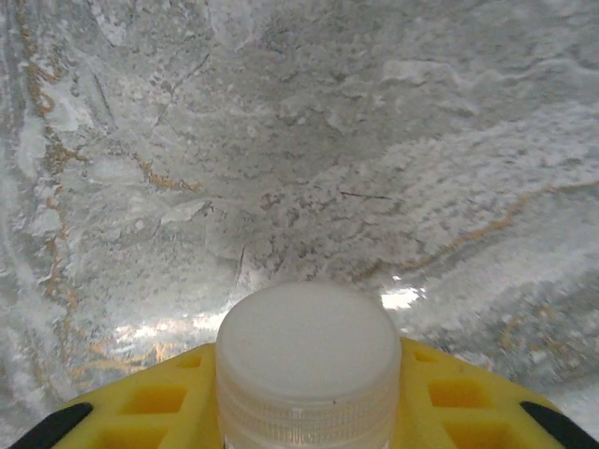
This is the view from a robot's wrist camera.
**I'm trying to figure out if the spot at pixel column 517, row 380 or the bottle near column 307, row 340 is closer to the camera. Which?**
The bottle near column 307, row 340.

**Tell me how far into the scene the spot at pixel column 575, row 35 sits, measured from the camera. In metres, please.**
Approximately 0.087m.

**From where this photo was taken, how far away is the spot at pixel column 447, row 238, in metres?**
Approximately 0.107m.

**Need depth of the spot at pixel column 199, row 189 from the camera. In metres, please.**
Approximately 0.104m.

